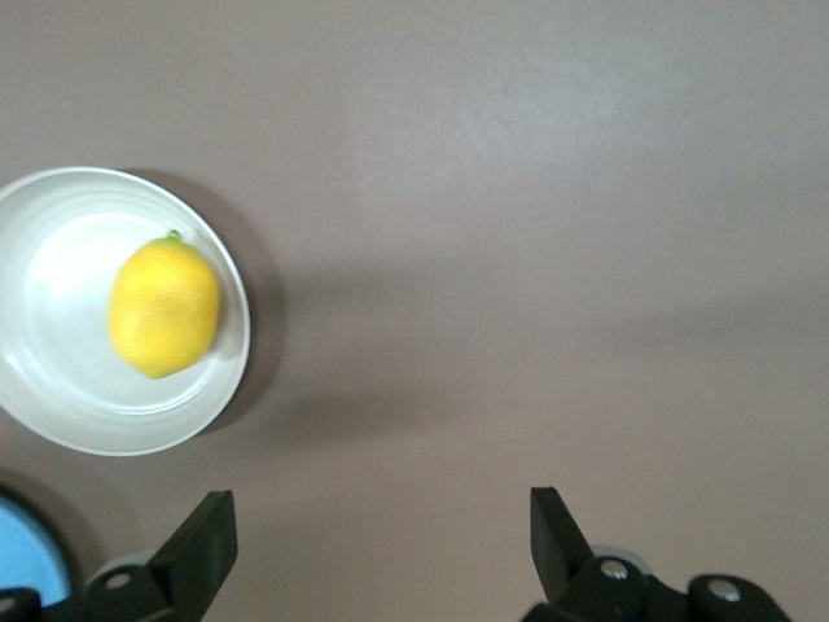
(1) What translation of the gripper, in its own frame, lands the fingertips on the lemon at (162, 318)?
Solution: left 0.139 m, up 0.041 m, forward 0.139 m
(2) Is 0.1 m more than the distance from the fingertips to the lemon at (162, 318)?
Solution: no
